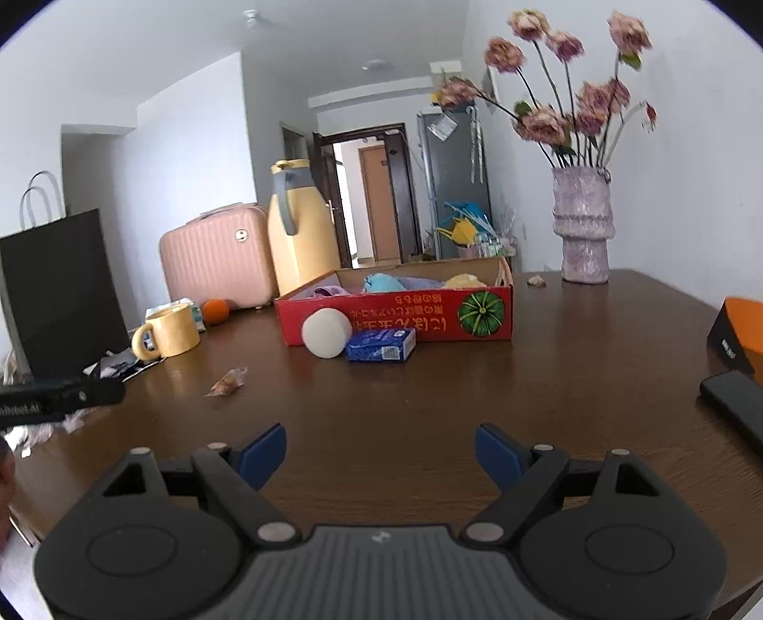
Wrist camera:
With pixel x increasing to the right, is the yellow mug's x-coordinate minus the image centre's x positive or negative? Negative.
Dragging the yellow mug to the left in the image: toward the centre or away from the centre? Away from the centre.
Treating the picture as a map oriented with south at the top, which is further south: the yellow mug or the yellow jug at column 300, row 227? The yellow jug.
Suppose the photo is turned upside down. Does the yellow jug end up nearer the bottom than the yellow mug? Yes.
